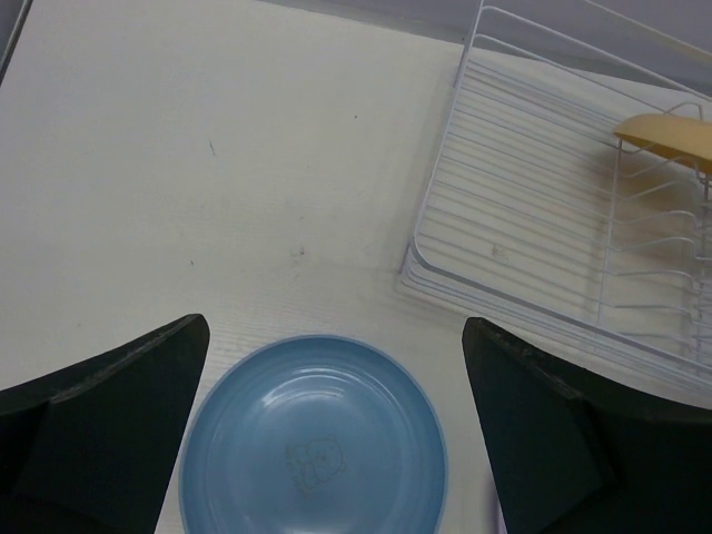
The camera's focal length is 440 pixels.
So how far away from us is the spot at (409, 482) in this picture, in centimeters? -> 34.3
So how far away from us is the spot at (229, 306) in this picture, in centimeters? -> 36.8
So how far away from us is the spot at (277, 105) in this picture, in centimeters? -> 43.7
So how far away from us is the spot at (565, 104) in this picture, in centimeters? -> 50.7
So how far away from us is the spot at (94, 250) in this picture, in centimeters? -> 36.3
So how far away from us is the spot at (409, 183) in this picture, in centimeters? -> 43.5
